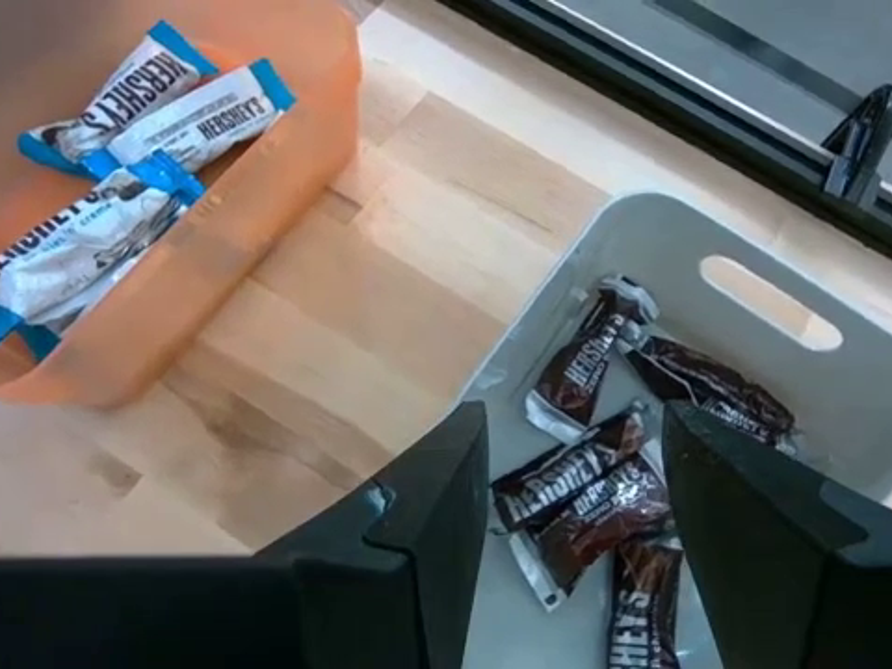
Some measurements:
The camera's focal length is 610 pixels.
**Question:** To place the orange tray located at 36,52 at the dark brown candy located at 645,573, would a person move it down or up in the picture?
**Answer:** down

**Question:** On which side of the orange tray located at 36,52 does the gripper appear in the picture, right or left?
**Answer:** right

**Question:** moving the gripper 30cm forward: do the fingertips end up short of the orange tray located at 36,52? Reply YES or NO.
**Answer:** NO

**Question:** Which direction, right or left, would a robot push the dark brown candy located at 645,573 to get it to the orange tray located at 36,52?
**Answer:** left

